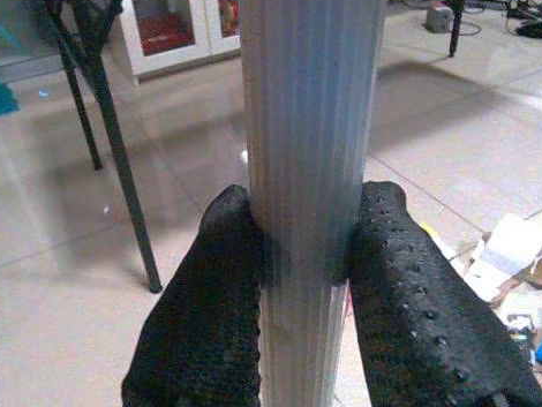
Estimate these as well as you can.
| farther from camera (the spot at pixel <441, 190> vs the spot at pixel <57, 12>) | the spot at pixel <441, 190> |
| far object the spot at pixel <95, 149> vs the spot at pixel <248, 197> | the spot at pixel <95, 149> |
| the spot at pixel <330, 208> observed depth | 79 millimeters |
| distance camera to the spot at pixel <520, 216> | 1217 millimeters |
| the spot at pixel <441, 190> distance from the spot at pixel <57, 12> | 1113 millimeters |
